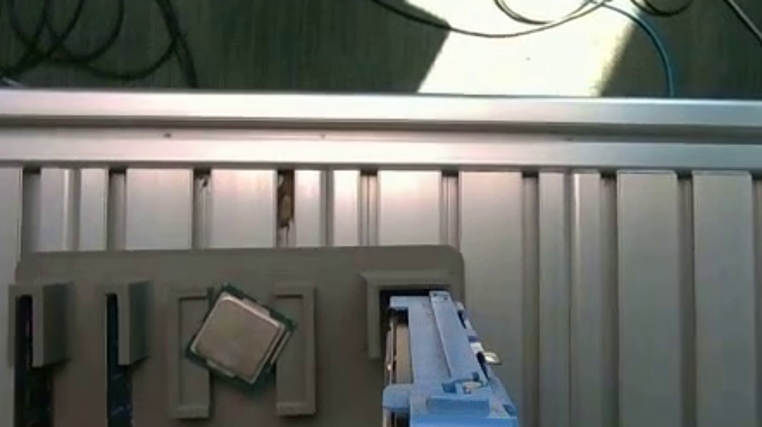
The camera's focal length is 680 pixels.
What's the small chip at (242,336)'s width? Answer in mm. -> about 35 millimeters
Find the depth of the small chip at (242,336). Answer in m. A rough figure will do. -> about 0.31 meters
